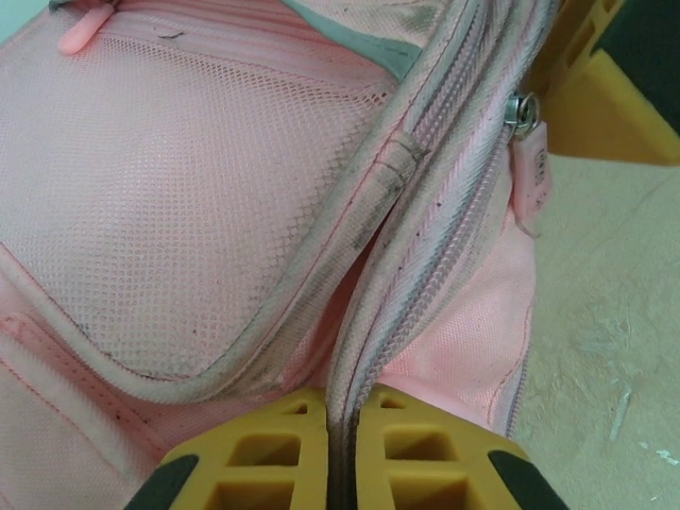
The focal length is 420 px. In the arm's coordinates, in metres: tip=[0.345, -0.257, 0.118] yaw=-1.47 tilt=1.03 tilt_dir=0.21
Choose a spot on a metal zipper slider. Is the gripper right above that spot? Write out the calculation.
Metal zipper slider: pixel (83, 31)
Going straight down, the gripper lands at: (345, 409)
Offset right in the image ≈ -0.101 m
Offset up in the image ≈ 0.140 m
Image right, in the arm's axes = (cos(yaw), sin(yaw)) = (cos(-1.47), sin(-1.47)) = (0.101, -0.995)
Image up, in the arm's axes = (-sin(yaw), cos(yaw)) = (0.995, 0.101)
Move = offset right · image right + offset up · image up = -0.101 · (0.101, -0.995) + 0.140 · (0.995, 0.101) = (0.129, 0.115) m
New position = tip + move = (0.345, -0.257) + (0.129, 0.115) = (0.474, -0.142) m
Distance to move = √(0.129² + 0.115²) = 0.173 m
Lined up (within 0.02 m)? 0.173 ≥ 0.02, so no
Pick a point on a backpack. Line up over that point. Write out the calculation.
Backpack: pixel (266, 199)
Going straight down, the gripper lands at: (345, 409)
Offset right in the image ≈ -0.017 m
Offset up in the image ≈ 0.047 m
Image right, in the arm's axes = (cos(yaw), sin(yaw)) = (cos(-1.47), sin(-1.47)) = (0.101, -0.995)
Image up, in the arm's axes = (-sin(yaw), cos(yaw)) = (0.995, 0.101)
Move = offset right · image right + offset up · image up = -0.017 · (0.101, -0.995) + 0.047 · (0.995, 0.101) = (0.045, 0.022) m
New position = tip + move = (0.345, -0.257) + (0.045, 0.022) = (0.390, -0.235) m
Distance to move = √(0.045² + 0.022²) = 0.050 m
Lined up before moving (within 0.02 m)? 0.050 ≥ 0.02, so no
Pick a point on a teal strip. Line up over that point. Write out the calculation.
Teal strip: pixel (372, 47)
Going straight down, the gripper lands at: (345, 409)
Offset right in the image ≈ 0.013 m
Offset up in the image ≈ 0.074 m
Image right, in the arm's axes = (cos(yaw), sin(yaw)) = (cos(-1.47), sin(-1.47)) = (0.101, -0.995)
Image up, in the arm's axes = (-sin(yaw), cos(yaw)) = (0.995, 0.101)
Move = offset right · image right + offset up · image up = 0.013 · (0.101, -0.995) + 0.074 · (0.995, 0.101) = (0.075, -0.005) m
New position = tip + move = (0.345, -0.257) + (0.075, -0.005) = (0.420, -0.262) m
Distance to move = √(0.075² + (-0.005)²) = 0.075 m
Lined up before moving (within 0.02 m)? 0.075 ≥ 0.02, so no
